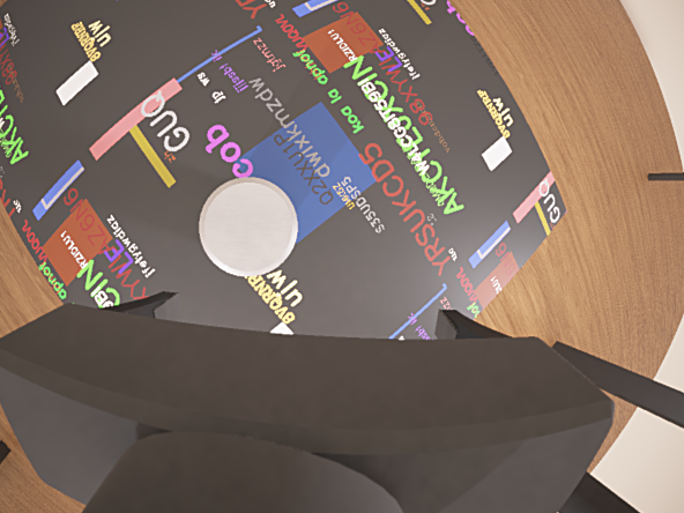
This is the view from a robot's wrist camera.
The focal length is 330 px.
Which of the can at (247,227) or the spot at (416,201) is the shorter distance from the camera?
The can at (247,227) sits closer.

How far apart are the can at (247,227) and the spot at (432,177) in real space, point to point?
About 0.250 m apart.

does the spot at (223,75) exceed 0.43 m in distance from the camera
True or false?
false

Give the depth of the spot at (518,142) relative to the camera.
Somewhere near 0.404 m.

